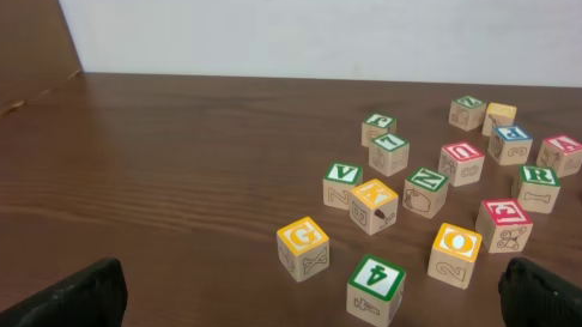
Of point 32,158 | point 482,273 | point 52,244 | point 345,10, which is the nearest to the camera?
point 482,273

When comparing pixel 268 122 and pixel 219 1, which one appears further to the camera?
pixel 219 1

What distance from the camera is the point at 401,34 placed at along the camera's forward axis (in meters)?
0.55

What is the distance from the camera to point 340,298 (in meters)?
0.28

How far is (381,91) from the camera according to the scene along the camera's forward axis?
56.3 cm

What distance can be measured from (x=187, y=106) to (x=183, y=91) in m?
0.06

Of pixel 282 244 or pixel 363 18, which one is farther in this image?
pixel 363 18

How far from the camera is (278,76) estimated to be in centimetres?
63.4

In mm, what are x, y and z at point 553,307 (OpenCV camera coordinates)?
(51, 28, 75)

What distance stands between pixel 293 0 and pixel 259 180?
0.30 meters

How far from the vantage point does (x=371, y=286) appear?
25.4 centimetres

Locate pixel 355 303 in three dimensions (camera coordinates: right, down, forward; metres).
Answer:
(0.043, 0.093, 0.263)

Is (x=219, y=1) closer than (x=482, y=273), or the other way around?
(x=482, y=273)

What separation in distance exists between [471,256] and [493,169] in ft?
0.53

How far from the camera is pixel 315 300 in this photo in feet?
0.93

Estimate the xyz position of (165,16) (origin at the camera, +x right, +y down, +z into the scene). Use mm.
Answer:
(-200, -236, 620)

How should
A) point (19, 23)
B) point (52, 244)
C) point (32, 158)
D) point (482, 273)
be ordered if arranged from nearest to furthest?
1. point (482, 273)
2. point (52, 244)
3. point (32, 158)
4. point (19, 23)

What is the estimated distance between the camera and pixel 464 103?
0.45 metres

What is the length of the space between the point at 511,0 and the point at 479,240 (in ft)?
1.27

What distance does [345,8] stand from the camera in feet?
1.81

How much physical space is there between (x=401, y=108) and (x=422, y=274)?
0.910ft

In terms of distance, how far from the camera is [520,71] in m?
0.55
